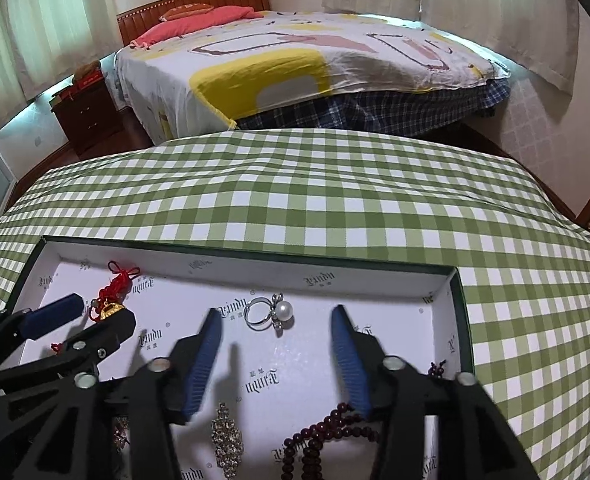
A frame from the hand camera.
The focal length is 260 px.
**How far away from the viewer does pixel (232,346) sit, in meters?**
That's 0.138 meters.

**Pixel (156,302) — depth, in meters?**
0.156 meters, roughly.

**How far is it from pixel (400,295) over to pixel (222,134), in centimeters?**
Straight line: 27.4 centimeters.

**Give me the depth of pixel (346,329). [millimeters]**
Somewhere near 99 millimeters.

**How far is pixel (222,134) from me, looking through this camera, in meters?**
It's 0.302 meters away.

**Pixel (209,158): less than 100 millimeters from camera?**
no

